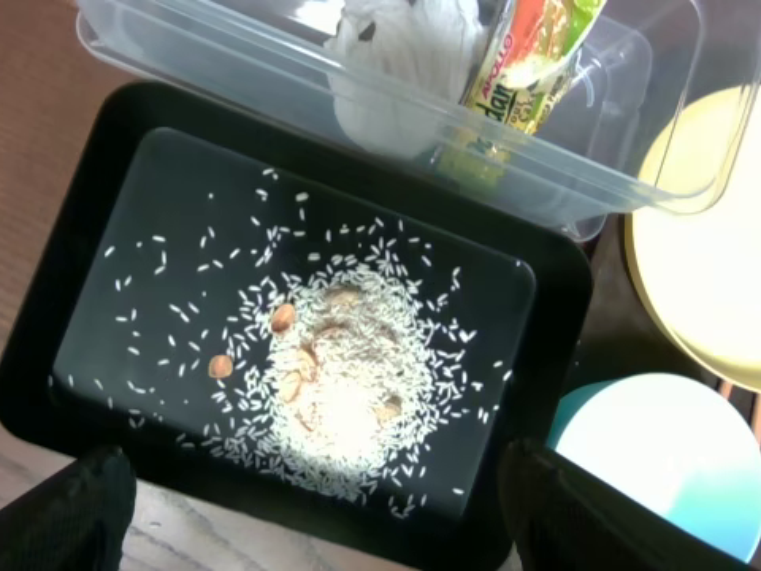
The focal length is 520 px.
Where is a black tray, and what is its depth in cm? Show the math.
Position in the image: (175, 149)
Edge pixels: (48, 247), (552, 415)
Size in pixels = sqrt((552 - 48)^2 + (415 - 247)^2) = 531 px
True size ≈ 27.2 cm
Distance = focal length * true size / size in pixels = 520 * 27.2 / 531 = 26.6 cm
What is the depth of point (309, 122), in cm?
27.1
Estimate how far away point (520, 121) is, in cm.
28.2
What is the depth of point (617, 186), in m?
0.209
